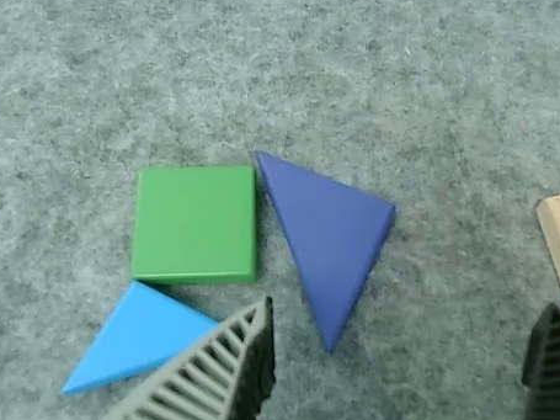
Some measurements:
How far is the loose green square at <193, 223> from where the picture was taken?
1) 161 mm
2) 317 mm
1) 161 mm
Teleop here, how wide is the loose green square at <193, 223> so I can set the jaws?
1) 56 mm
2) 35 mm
2) 35 mm
